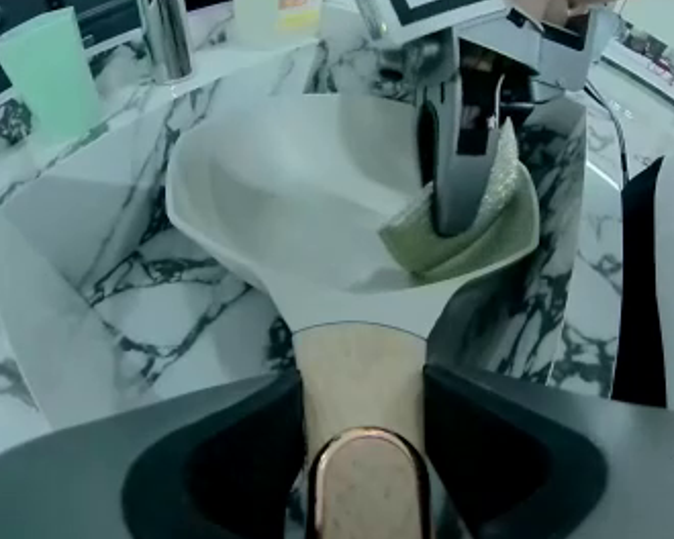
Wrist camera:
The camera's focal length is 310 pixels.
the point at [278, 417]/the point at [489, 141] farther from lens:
The point at [489, 141]
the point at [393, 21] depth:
12.1 cm
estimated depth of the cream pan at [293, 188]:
33.8 cm
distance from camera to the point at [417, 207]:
19.7 cm
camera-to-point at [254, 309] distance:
28.1 cm
